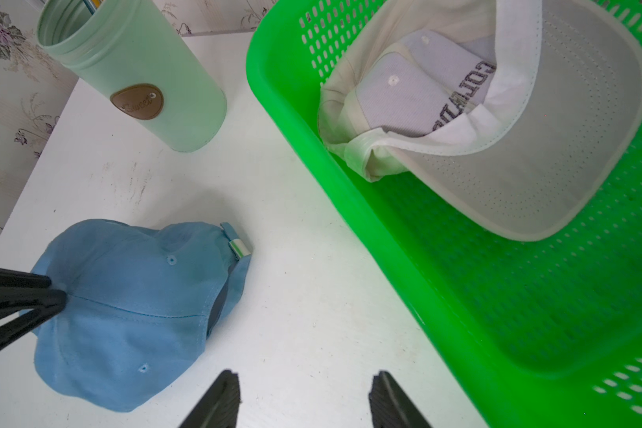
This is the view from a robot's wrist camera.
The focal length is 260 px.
Using the blue cap at [151, 285] as the anchor, say whether the green basket at [547, 320] is right or left of it in the image. Right
Is it true that advancing the gripper 0.2 m would make its fingertips overshoot the blue cap at [151, 285]? Yes
Would 0.06 m of travel straight ahead put the fingertips further forward than the green basket at [547, 320]? No
